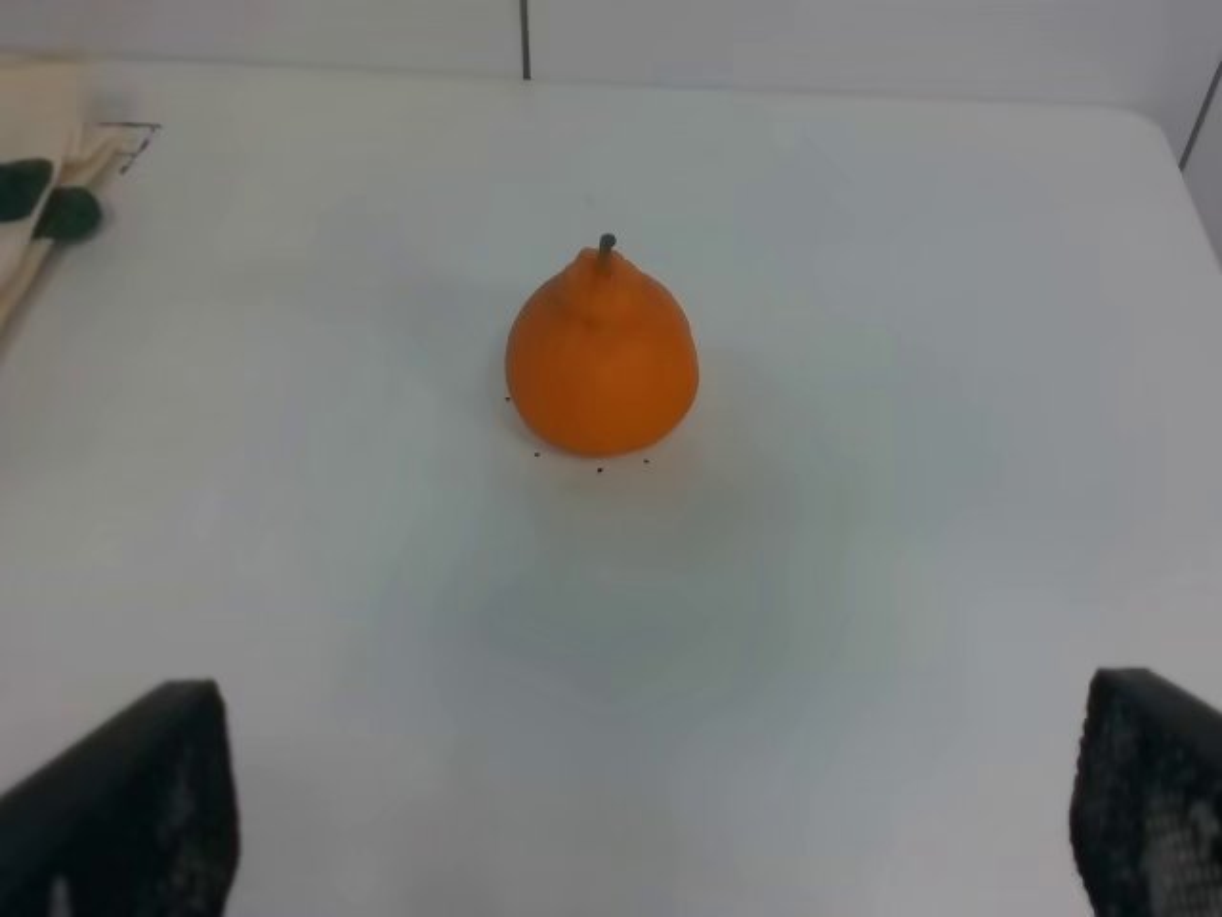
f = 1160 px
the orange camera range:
44.2 centimetres.
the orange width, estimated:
7.8 centimetres.
